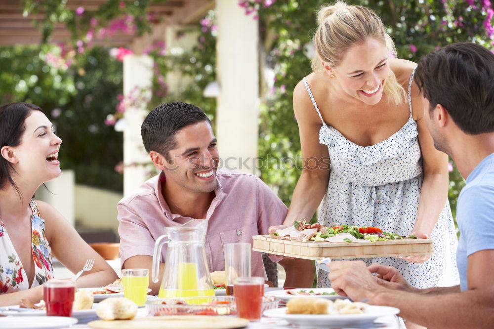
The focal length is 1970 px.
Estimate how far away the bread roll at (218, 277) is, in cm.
463.5
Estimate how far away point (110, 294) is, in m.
4.507
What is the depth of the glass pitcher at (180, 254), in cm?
442.3
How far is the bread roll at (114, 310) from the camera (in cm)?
415.4
